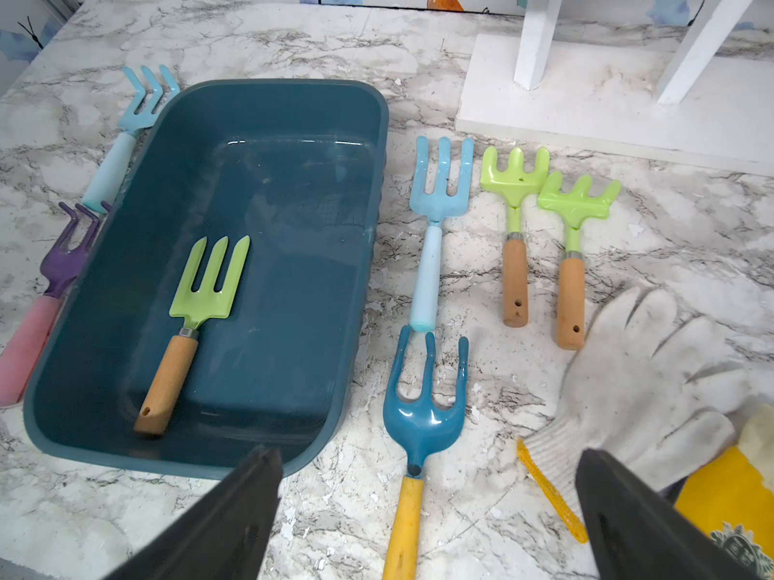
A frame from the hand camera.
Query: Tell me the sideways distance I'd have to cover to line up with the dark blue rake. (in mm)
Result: Right: 1 mm.
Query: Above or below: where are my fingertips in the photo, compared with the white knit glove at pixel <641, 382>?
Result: Below.
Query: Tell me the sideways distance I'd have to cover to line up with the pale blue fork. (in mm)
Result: Right: 17 mm.
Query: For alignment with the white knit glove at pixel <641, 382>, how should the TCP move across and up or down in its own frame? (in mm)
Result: Right: 187 mm / down: 103 mm.
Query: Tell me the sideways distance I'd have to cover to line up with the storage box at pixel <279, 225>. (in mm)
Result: Left: 158 mm.
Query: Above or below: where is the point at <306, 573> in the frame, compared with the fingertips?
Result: Below.
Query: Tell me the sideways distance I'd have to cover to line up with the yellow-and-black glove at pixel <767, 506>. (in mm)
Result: Right: 245 mm.
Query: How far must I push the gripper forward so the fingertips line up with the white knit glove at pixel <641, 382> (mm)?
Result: 153 mm.
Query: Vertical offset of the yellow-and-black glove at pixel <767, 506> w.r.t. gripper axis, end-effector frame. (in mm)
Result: Down: 145 mm.
